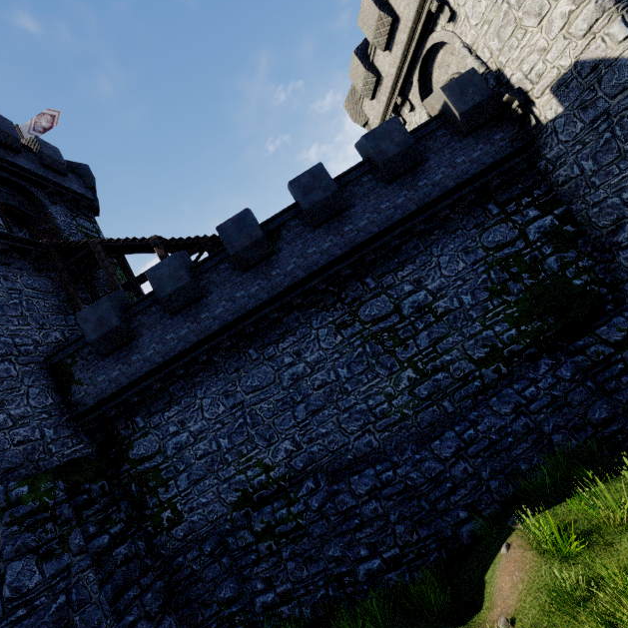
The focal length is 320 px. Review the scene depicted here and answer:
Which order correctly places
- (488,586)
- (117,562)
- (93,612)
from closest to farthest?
(488,586) → (93,612) → (117,562)

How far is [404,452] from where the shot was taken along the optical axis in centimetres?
1072

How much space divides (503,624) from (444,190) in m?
11.3

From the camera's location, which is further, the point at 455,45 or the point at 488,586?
the point at 455,45

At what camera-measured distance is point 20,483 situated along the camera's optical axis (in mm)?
8938

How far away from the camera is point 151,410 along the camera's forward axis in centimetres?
1194

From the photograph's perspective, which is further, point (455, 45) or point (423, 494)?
point (455, 45)

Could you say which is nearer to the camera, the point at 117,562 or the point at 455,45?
the point at 117,562

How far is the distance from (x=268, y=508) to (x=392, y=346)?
7.00 meters

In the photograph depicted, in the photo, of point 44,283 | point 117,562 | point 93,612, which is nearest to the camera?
point 93,612

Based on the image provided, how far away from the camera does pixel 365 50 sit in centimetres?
1540

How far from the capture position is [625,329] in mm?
9951

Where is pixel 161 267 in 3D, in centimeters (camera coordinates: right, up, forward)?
(-541, 166, 1130)

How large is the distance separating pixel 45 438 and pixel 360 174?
13980 mm

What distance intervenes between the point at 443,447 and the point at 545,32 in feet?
41.2

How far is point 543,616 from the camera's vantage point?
18.6 feet

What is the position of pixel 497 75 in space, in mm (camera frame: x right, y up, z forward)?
(6255, 8121, 10892)

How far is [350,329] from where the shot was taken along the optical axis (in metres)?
11.4

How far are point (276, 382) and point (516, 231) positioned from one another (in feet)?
32.8

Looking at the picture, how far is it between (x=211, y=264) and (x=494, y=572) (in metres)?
11.9

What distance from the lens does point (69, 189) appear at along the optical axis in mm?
18363

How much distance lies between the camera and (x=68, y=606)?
7.73 meters

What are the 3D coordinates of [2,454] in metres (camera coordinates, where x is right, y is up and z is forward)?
(-9.14, -4.13, 9.34)
